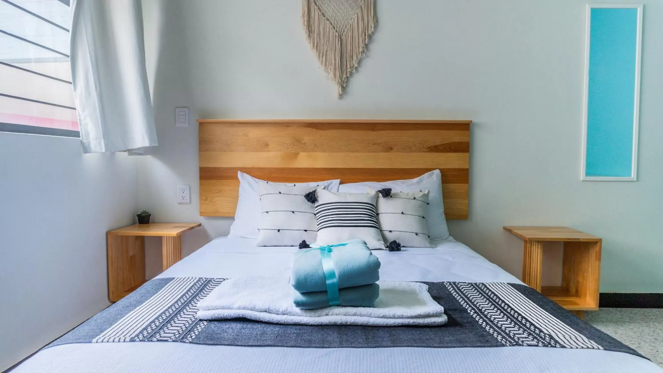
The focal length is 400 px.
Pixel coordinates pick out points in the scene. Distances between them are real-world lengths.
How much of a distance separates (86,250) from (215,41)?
1.43 m

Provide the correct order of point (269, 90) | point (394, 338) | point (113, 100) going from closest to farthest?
point (394, 338) < point (113, 100) < point (269, 90)

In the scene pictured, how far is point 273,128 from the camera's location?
2471 millimetres

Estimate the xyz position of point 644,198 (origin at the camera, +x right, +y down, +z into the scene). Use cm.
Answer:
(195, 7, 248)

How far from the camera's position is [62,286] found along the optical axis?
1.90m

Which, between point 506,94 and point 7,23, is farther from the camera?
point 506,94

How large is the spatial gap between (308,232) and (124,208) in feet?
3.94

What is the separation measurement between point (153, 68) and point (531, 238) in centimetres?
249

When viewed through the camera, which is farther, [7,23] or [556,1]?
[556,1]

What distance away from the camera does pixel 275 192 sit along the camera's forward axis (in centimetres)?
218

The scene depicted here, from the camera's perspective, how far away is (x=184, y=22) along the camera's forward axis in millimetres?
2508

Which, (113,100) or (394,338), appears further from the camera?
(113,100)

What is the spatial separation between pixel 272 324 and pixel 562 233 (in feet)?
6.36

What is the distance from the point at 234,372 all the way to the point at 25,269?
4.60 ft

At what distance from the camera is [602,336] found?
3.23 feet

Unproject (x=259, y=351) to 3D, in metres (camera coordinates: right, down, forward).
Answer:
(-0.16, 0.36, 0.87)

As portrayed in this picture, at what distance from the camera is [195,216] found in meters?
2.57

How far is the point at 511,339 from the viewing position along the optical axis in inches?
37.2

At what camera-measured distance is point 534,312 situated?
1132mm

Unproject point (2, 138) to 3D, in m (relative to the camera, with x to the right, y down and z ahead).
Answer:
(-1.29, -0.19, 1.56)

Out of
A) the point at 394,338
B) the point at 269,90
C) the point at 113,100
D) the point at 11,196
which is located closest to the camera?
the point at 394,338

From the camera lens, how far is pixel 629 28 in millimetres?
2430

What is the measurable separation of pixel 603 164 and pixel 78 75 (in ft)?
9.84
